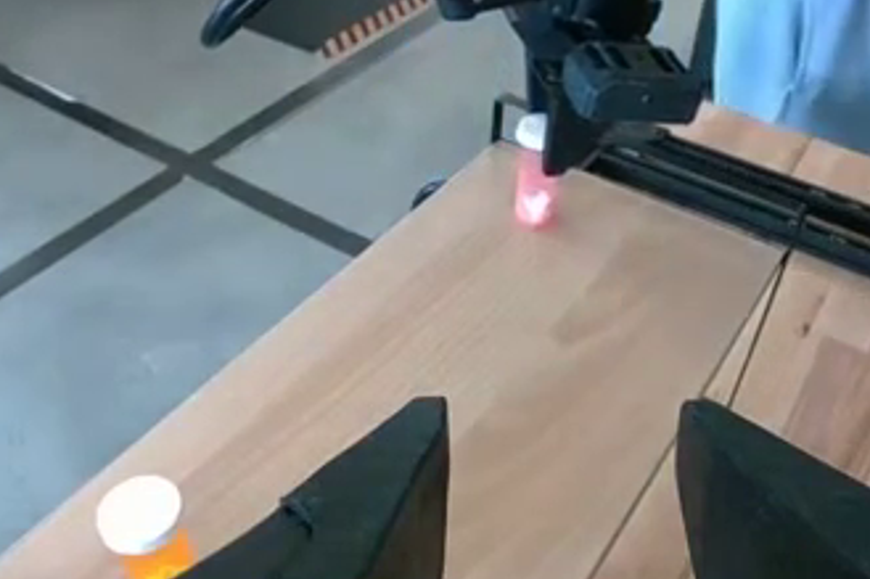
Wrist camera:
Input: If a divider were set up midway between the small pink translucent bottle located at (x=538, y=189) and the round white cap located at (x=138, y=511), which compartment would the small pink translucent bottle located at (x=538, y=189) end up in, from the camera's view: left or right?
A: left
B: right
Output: B: right
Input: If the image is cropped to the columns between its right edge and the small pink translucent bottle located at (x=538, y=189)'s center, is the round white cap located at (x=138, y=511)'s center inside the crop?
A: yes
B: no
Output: B: no
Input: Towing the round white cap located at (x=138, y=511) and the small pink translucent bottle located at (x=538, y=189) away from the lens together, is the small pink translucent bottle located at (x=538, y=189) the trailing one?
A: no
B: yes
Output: A: no
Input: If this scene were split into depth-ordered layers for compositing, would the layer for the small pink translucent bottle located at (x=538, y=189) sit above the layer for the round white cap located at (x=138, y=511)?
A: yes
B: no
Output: B: no
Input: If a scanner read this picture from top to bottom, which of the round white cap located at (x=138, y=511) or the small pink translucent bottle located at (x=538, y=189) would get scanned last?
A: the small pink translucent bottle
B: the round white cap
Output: B: the round white cap
